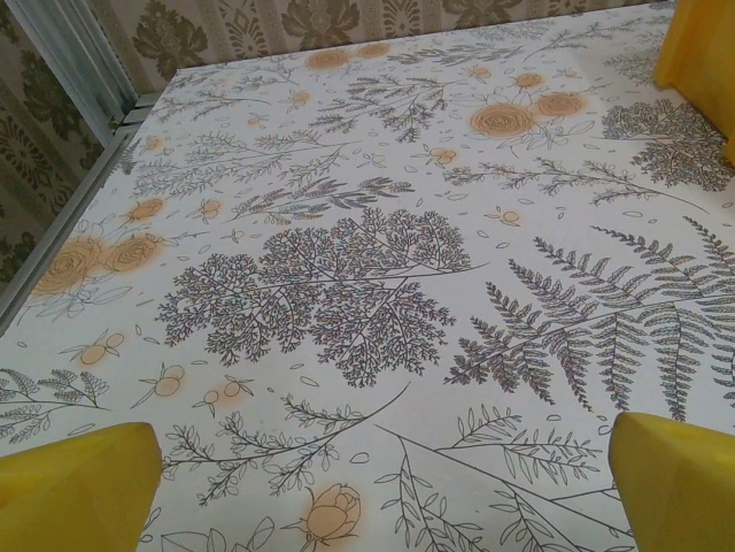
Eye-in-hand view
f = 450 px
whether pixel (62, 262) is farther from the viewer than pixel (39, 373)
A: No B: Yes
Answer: B
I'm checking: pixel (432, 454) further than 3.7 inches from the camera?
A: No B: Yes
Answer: B
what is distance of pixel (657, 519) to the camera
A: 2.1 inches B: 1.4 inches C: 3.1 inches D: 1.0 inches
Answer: C
